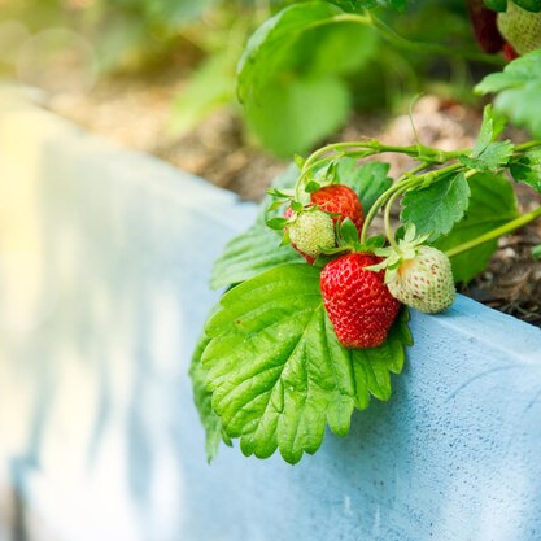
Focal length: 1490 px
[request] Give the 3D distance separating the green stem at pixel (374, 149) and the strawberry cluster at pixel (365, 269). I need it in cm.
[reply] about 4.6 centimetres
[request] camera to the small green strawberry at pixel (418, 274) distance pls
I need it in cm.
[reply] about 50.0 centimetres
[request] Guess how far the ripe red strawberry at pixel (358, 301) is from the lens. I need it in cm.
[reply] about 50.8 centimetres
